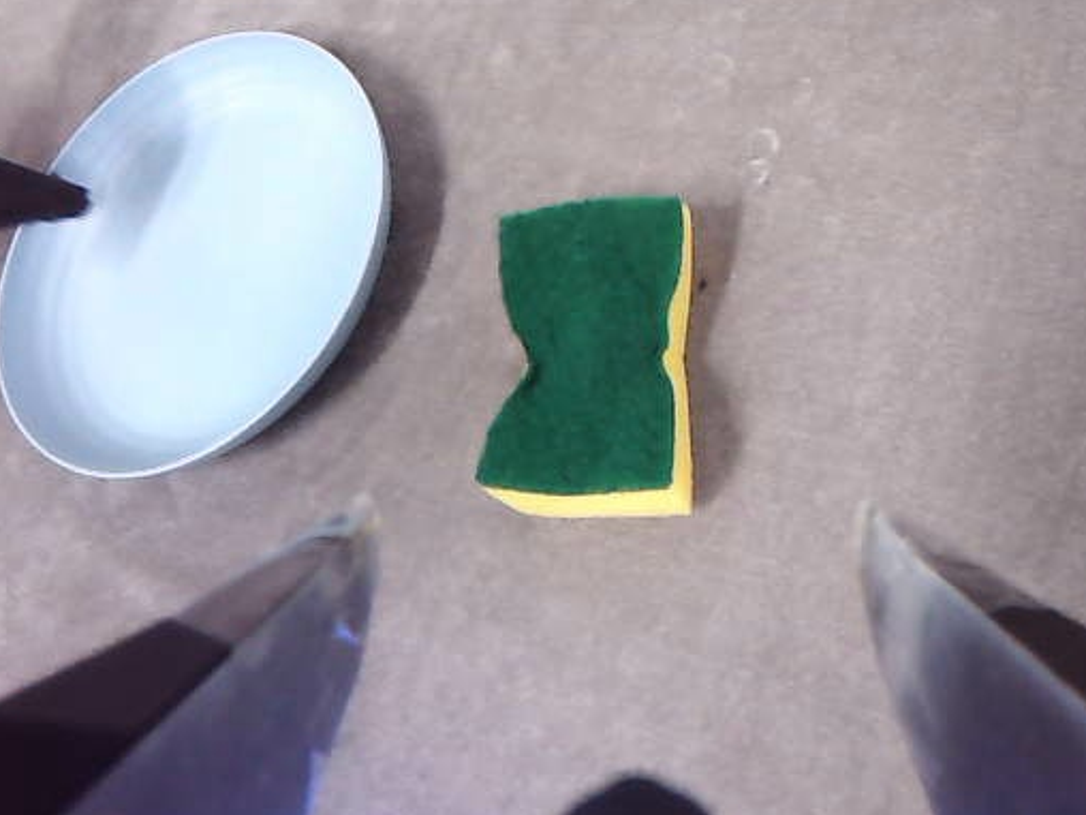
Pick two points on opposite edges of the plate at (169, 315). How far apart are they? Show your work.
Actual size ≈ 19.5 cm
Opposite edges: (86, 472), (308, 40)
Apparent size = sqrt((308 - 86)^2 + (472 - 40)^2) = 486 px
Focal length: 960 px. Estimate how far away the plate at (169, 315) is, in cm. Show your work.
Distance = focal length * actual size / apparent size = 960 * 19.5 / 486 = 38.5 cm
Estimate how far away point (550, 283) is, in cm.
31.4
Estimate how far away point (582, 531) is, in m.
0.32
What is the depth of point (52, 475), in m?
0.42
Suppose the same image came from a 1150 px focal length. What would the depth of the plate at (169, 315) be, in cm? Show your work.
Distance = focal length * actual size / apparent size = 1150 * 19.5 / 486 = 46.1 cm
